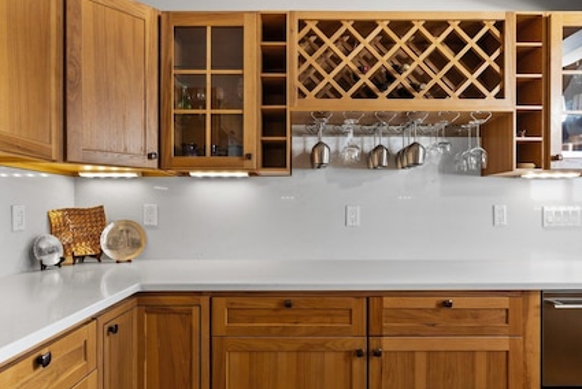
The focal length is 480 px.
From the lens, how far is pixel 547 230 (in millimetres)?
2533

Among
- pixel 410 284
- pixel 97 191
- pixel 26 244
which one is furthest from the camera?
pixel 97 191

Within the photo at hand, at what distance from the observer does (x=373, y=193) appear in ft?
8.35

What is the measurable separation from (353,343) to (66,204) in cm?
162

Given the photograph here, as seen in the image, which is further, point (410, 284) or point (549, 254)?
point (549, 254)

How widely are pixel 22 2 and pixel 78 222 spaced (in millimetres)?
1137

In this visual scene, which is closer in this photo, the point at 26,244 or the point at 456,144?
the point at 26,244

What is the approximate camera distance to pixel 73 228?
2.41 meters

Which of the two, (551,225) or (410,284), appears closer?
(410,284)

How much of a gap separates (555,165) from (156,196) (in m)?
1.96

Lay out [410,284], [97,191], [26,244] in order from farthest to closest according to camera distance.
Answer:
[97,191], [26,244], [410,284]

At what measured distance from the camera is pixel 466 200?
2541 mm

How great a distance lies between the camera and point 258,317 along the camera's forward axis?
1846 millimetres

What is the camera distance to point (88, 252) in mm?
2423

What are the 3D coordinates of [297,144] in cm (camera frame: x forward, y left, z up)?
(254, -4, 26)

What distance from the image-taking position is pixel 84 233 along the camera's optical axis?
245 centimetres

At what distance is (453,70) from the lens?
7.69 ft

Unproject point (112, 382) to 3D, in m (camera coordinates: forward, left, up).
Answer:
(1.63, 0.61, -0.64)

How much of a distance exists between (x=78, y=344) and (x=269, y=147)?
133cm

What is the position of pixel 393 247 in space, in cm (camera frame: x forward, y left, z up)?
(253, -55, -28)

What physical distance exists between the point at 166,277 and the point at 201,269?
0.29m

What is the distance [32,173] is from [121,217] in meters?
0.49

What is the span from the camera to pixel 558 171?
7.33 feet
